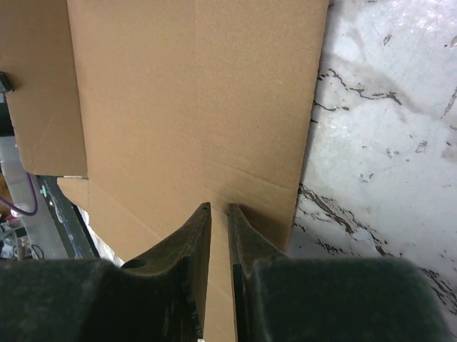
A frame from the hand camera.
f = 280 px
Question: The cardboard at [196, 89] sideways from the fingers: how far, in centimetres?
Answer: The lateral offset of the cardboard at [196, 89] from the gripper fingertips is 1.3 centimetres to the left.

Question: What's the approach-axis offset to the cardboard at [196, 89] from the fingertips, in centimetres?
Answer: The forward distance from the fingertips along the approach axis to the cardboard at [196, 89] is 5.4 centimetres.

